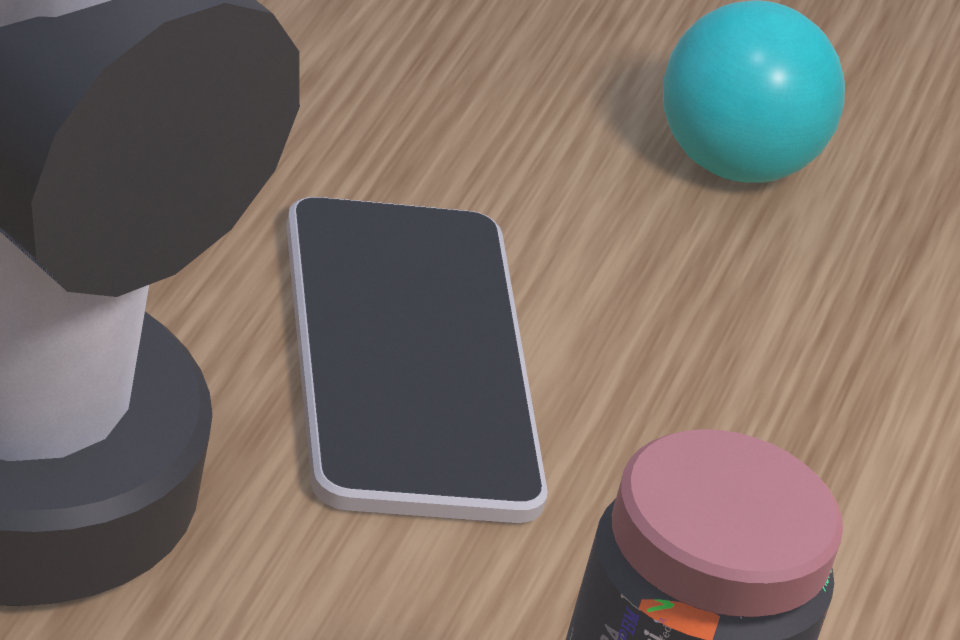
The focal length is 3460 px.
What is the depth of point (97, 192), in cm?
85.3
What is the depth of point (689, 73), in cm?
113.0
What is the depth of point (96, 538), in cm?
92.4
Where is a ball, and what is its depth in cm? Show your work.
Pixel: (753, 91)
Endpoints: (663, 92), (844, 92)
Apparent span = 844 - 663 = 181 px
Real span ≈ 5.9 cm
Depth = focal length · real span / apparent span = 3460 · 5.9 / 181 = 112.8 cm
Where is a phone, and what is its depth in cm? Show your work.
Pixel: (412, 363)
Endpoints: (300, 371), (522, 349)
Apparent span = √((522 - 300)² + (371 - 349)²) = 223 px
Real span ≈ 7.1 cm
Depth = focal length · real span / apparent span = 3460 · 7.1 / 223 = 110.2 cm
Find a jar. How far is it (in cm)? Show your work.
Pixel: (711, 545)
Endpoints: (595, 534), (841, 534)
Apparent span = 841 - 595 = 246 px
Real span ≈ 6.1 cm
Depth = focal length · real span / apparent span = 3460 · 6.1 / 246 = 85.8 cm
